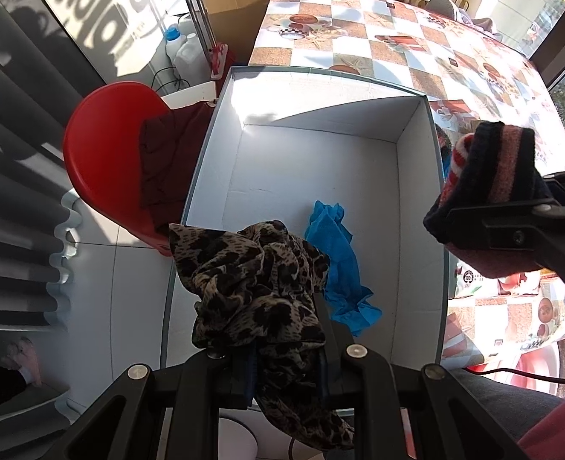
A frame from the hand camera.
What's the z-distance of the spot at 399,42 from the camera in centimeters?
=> about 37 cm
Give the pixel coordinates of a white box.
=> 317,184
